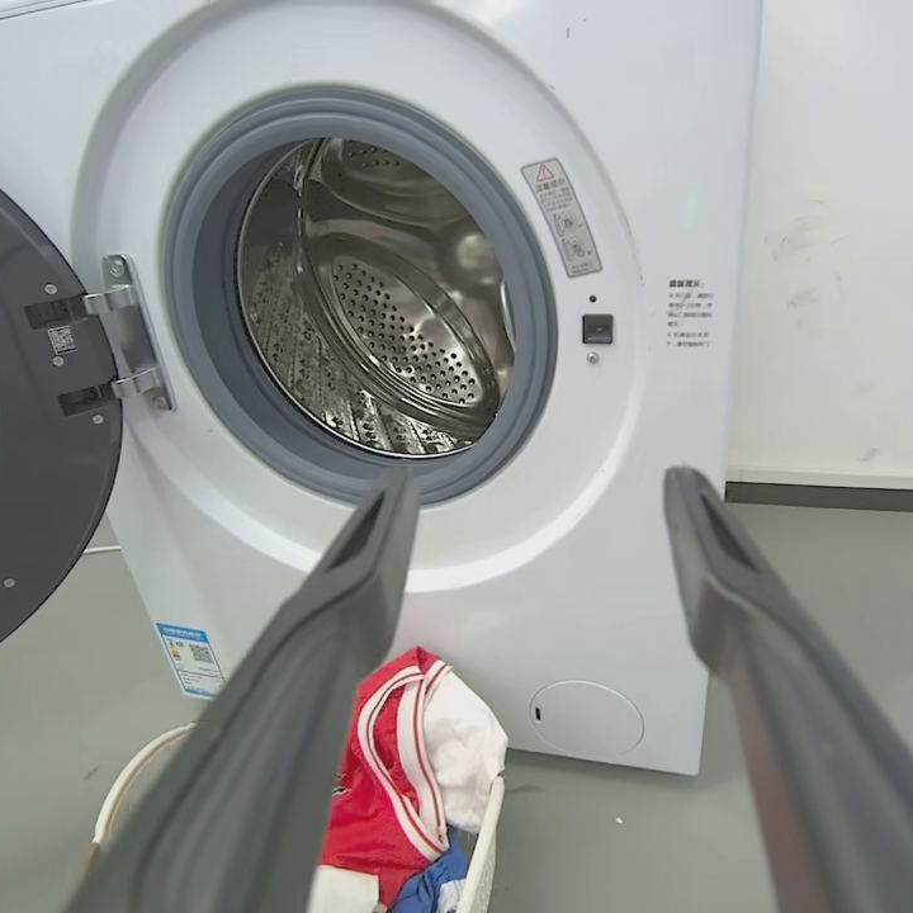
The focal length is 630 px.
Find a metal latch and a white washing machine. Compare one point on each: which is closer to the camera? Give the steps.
Metal latch: pixel (114, 306), depth: about 52.7 cm
White washing machine: pixel (323, 251), depth: about 87.7 cm
Comparison: 52.7 < 87.7
Closer to the camera: metal latch
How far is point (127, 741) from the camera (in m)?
0.737
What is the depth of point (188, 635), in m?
0.697
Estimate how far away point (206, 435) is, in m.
0.588
